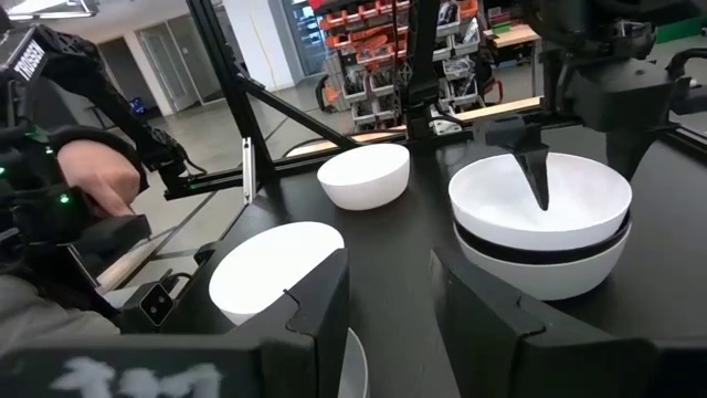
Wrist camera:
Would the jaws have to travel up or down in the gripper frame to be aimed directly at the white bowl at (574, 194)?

down

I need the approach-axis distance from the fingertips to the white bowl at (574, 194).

23.6 centimetres

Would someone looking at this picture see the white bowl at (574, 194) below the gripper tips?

no

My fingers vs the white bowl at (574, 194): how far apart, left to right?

right: 20.8 centimetres

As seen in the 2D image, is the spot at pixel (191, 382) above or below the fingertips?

below

